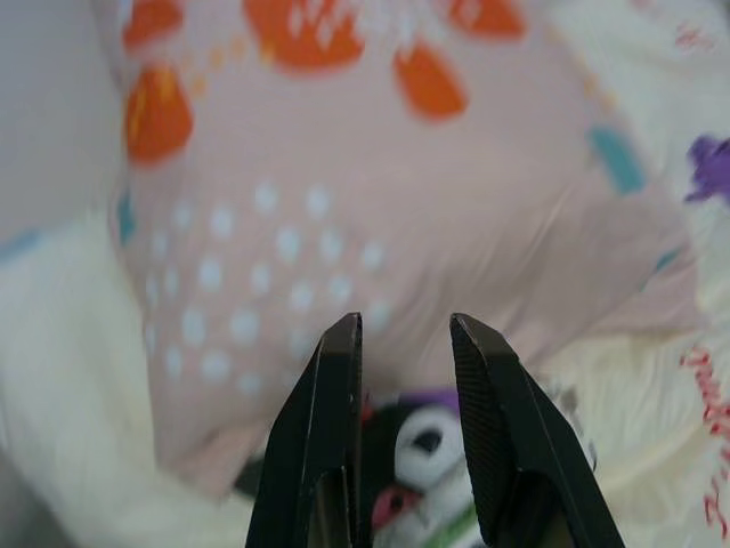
Camera distance of the surface at x=331, y=266? A rough figure will do.
It's 0.24 meters away.
Camera distance of the surface at x=278, y=369? A rough figure will do.
It's 0.24 meters away.
Camera distance of the pillow seen at x=375, y=206? A rough figure will do.
It's 0.24 meters away.
Camera distance of the surface at x=281, y=505? A rough figure will do.
It's 0.07 meters away.
Camera distance of the surface at x=428, y=434? A rough figure will do.
It's 0.31 meters away.
Camera distance of the surface at x=680, y=95? A rough figure will do.
It's 0.51 meters away.
